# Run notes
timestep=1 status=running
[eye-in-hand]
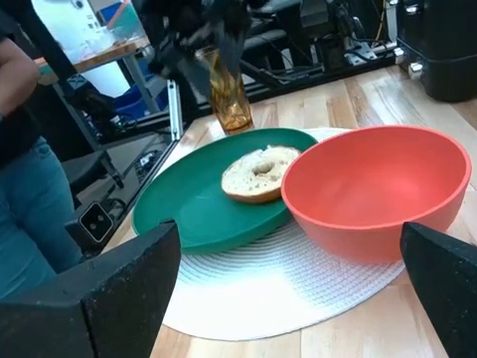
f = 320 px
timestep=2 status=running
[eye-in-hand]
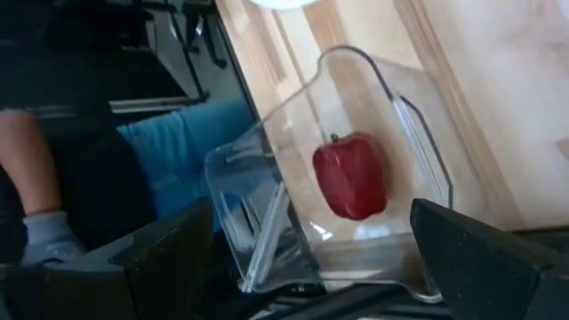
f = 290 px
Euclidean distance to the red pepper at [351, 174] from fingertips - 15.3 cm
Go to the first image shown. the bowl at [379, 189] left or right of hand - right
